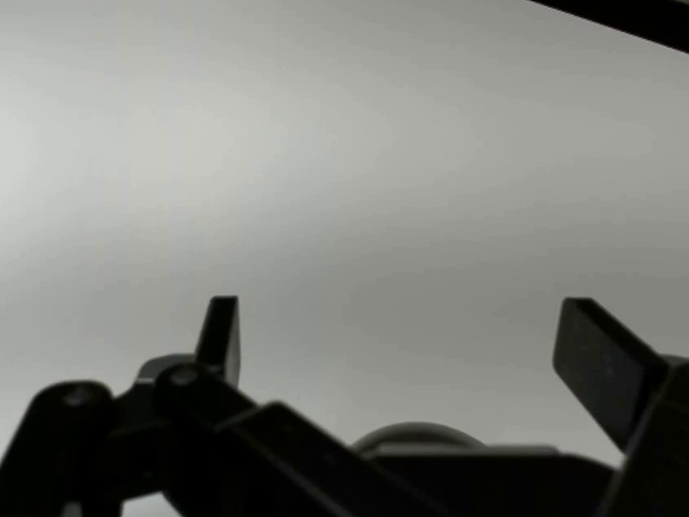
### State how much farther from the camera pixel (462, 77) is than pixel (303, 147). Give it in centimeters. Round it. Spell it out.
Ten centimetres.

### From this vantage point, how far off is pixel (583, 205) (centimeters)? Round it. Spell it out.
Forty-nine centimetres.

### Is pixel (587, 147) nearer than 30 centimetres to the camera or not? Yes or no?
No.

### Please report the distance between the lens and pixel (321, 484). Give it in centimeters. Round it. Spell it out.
Eight centimetres.

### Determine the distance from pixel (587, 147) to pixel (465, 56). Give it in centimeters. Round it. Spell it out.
Thirteen centimetres.

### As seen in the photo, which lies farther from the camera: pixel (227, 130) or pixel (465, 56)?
Pixel (465, 56).

